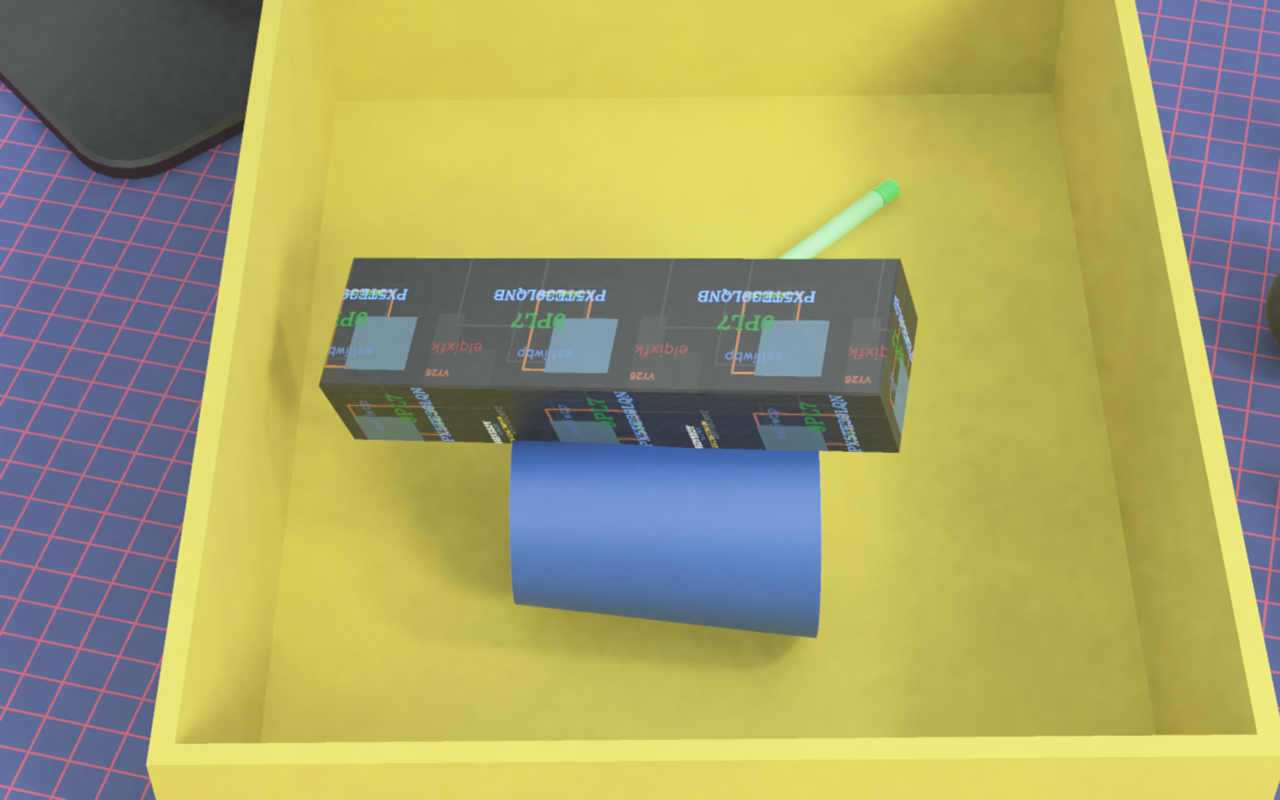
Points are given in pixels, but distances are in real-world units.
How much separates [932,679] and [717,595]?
83mm

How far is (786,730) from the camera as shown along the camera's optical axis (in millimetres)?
813

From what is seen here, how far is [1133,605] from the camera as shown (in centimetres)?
84.4

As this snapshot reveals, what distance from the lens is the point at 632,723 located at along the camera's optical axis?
0.816 meters

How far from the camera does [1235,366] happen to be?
0.919 m

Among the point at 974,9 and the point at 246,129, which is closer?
the point at 246,129

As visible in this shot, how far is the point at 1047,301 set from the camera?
938mm

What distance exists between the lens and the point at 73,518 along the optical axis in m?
0.879

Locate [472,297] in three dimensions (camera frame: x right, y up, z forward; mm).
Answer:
(-53, 33, 805)

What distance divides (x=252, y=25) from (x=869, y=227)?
0.271 m

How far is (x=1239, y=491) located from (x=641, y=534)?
22.7 centimetres

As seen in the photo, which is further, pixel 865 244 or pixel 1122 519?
pixel 865 244

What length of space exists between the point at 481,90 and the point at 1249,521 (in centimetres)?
34.9

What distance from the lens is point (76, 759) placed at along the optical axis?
81.3cm

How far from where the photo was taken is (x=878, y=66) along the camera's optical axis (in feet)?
3.293

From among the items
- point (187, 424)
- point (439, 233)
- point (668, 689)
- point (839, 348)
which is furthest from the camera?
point (439, 233)

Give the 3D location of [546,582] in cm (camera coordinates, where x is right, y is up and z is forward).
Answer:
(-3.0, -5.8, 80.0)
